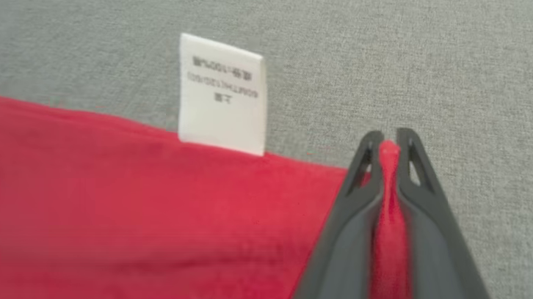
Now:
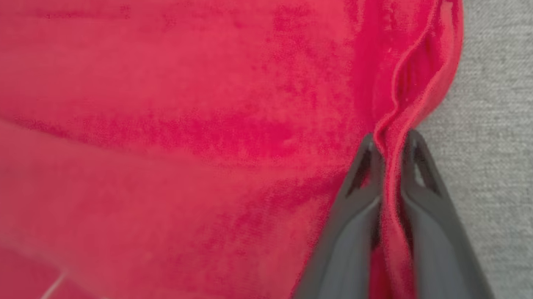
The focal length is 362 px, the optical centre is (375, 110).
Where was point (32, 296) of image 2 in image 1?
out of view
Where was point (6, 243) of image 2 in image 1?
out of view
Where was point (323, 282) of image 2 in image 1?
on the gripper
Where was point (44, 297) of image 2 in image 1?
out of view
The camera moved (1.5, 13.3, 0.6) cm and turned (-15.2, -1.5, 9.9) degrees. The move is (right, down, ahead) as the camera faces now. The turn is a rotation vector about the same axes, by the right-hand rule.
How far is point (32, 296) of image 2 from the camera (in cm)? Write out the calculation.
Match in image 1: out of view, so can't triangulate
Depth by eye: about 9.5 cm
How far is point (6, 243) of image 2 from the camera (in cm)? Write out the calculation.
Match in image 1: out of view, so can't triangulate
Depth by eye: about 9.6 cm
